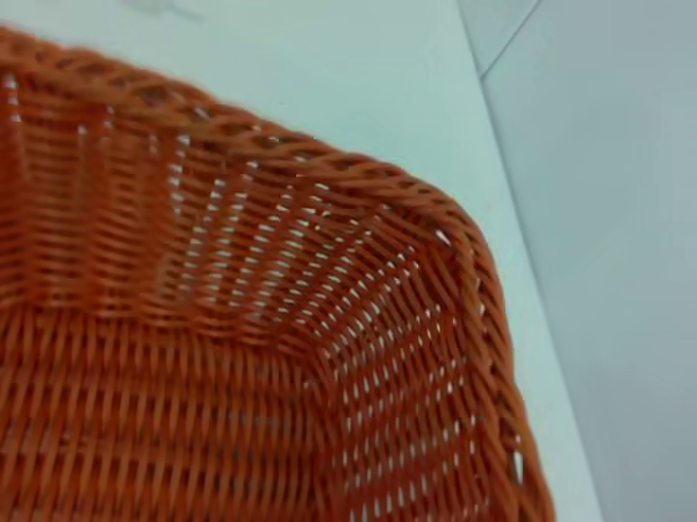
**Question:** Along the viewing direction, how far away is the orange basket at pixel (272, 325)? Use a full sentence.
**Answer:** The orange basket at pixel (272, 325) has a depth from the camera of 11.7 inches.

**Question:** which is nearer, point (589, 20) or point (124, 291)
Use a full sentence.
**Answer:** When point (589, 20) and point (124, 291) are compared by distance to the camera, the closer is point (124, 291).

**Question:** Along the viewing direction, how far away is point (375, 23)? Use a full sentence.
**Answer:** The distance from the camera to point (375, 23) is 21.4 inches.

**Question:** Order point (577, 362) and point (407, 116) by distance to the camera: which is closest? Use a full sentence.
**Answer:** Looking at point (577, 362) and point (407, 116), what sits nearer the lens is point (577, 362).

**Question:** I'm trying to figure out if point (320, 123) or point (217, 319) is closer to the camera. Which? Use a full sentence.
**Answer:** Looking at point (320, 123) and point (217, 319), the camera sits closer to point (217, 319).

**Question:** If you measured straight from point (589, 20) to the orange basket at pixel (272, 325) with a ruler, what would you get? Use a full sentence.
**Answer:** The straight-line distance between point (589, 20) and the orange basket at pixel (272, 325) is 11.6 inches.

